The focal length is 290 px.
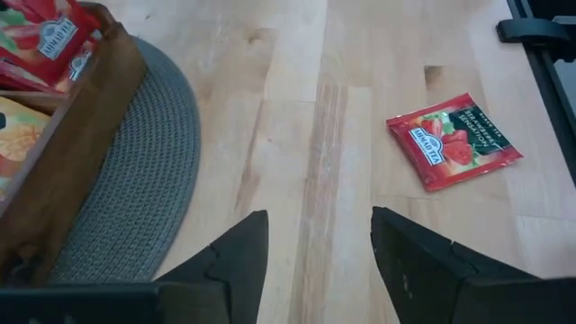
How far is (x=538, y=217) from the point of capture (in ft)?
0.613

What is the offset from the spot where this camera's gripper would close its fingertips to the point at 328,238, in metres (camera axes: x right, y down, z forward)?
(0.015, 0.028, 0.079)

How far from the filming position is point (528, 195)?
19.4 centimetres

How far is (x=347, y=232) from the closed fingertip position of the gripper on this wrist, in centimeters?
8.8

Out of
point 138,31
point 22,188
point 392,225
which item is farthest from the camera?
point 138,31

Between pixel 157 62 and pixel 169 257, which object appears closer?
pixel 169 257

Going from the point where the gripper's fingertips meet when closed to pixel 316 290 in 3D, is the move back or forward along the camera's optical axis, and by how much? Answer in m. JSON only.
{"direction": "forward", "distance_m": 0.064}

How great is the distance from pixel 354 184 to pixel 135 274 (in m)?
0.156

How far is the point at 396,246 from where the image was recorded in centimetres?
8.5

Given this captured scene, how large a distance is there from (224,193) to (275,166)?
0.042 m

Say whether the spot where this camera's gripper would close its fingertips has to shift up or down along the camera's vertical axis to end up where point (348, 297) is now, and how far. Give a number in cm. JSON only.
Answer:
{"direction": "down", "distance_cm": 5.9}

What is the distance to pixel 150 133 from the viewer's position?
0.790 feet

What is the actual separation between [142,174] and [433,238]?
208mm

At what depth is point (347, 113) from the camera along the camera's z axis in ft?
0.785

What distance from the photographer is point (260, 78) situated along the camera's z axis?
265mm

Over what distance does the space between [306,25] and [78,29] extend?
0.200m

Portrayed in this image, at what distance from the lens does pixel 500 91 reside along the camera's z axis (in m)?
0.241

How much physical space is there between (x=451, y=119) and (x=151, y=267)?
9.44 inches

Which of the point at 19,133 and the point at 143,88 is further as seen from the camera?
the point at 143,88

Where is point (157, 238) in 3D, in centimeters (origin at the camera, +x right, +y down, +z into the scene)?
(-8.9, 4.9, 19.5)

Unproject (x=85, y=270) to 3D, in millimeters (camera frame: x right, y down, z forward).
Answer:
(-133, 68, 187)

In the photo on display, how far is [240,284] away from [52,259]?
191mm

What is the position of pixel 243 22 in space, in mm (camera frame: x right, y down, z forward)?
(-50, -153, 310)

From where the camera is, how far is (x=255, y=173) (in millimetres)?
217

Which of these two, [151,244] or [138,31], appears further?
[138,31]

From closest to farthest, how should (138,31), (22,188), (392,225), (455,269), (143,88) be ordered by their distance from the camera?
(455,269) → (392,225) → (22,188) → (143,88) → (138,31)

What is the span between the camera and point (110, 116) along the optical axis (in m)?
0.232
